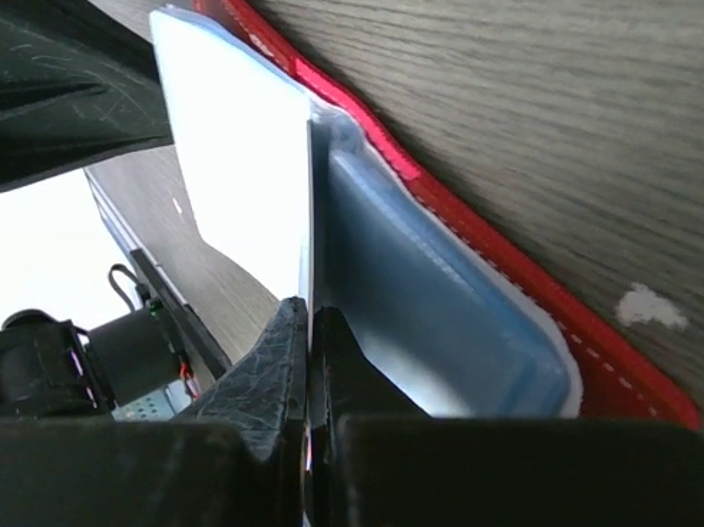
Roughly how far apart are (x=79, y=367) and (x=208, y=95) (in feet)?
1.071

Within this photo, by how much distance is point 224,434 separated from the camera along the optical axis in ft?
0.123

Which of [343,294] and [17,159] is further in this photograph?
[17,159]

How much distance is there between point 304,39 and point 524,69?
6.6 centimetres

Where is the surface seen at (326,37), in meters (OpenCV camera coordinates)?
(-0.006, -0.048, 0.130)

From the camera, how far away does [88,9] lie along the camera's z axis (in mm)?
172

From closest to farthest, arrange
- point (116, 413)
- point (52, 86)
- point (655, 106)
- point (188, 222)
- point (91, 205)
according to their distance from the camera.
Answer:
point (655, 106) < point (52, 86) < point (188, 222) < point (116, 413) < point (91, 205)

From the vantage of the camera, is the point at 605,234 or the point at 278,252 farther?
the point at 278,252

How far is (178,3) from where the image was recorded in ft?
0.655

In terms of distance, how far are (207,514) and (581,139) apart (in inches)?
2.80

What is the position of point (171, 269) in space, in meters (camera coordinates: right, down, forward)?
(-0.127, 0.004, 0.431)

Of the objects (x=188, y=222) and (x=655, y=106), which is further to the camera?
(x=188, y=222)

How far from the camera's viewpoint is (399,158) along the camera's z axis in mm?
119

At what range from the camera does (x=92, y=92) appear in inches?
6.97

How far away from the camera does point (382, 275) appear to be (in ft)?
0.417

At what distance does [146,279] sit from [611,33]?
468 mm

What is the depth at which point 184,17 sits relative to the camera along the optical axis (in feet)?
0.513

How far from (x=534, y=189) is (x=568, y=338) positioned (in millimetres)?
24

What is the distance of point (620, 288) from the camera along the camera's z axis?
3.55 inches

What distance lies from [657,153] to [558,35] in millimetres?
20

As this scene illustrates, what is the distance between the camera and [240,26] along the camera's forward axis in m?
0.151

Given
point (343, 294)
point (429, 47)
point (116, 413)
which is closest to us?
point (429, 47)

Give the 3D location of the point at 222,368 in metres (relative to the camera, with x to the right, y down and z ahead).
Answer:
(-0.083, 0.067, 0.396)
